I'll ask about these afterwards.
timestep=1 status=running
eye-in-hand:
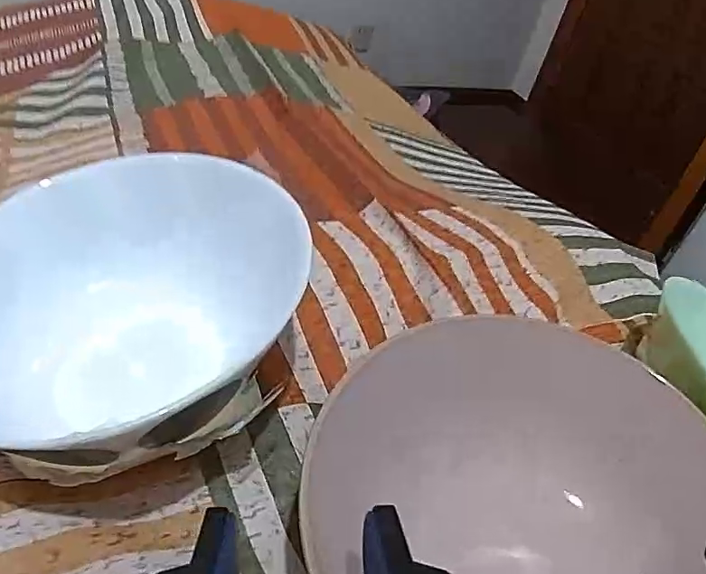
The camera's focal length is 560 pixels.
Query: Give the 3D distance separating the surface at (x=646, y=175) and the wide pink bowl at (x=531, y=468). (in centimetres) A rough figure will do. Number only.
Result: 194
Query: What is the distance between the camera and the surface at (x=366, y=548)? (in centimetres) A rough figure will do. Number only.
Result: 10
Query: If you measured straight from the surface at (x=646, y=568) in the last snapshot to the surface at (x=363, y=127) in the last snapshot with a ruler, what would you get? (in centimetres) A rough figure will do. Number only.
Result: 38
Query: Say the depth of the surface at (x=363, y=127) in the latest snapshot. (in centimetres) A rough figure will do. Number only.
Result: 45
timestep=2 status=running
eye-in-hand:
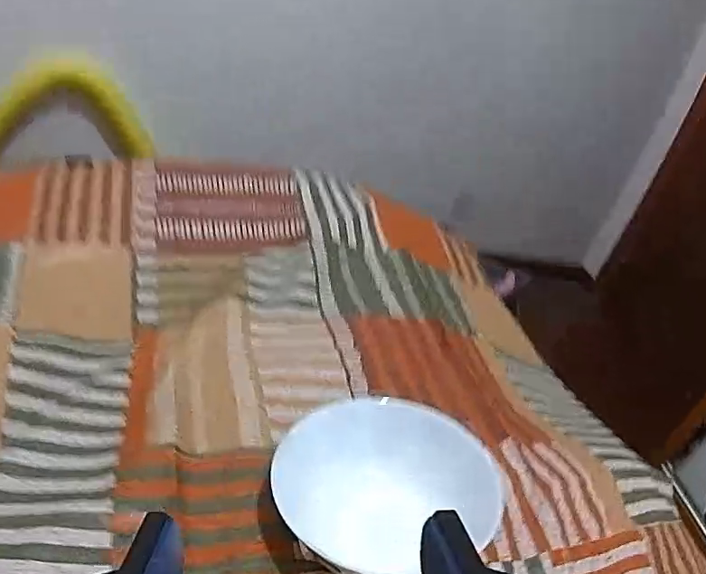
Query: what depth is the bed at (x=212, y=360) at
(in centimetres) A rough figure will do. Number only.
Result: 46
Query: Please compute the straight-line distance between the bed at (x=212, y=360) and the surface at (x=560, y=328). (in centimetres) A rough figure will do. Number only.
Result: 187
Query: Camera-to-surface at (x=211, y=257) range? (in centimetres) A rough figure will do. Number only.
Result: 60
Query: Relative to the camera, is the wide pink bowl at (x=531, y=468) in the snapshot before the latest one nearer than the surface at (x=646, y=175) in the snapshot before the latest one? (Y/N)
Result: Y
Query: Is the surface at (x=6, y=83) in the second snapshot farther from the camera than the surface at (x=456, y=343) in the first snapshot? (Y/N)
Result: Y
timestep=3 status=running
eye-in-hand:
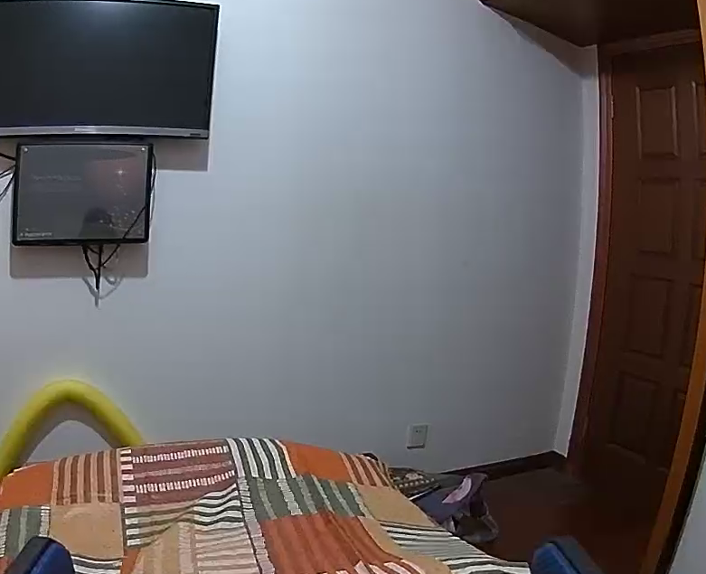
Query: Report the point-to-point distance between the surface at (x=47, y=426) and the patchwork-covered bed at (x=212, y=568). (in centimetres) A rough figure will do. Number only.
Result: 111
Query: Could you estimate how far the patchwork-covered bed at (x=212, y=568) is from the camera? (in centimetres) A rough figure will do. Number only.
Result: 62
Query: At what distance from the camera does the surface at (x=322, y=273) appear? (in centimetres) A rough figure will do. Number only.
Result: 186
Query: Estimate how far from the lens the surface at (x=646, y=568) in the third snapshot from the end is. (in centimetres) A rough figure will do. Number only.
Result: 15
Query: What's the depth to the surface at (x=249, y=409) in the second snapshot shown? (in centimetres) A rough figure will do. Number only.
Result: 42
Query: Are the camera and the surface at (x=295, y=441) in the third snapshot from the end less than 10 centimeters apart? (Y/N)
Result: N
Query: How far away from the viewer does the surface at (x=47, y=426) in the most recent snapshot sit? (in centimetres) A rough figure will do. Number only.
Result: 144
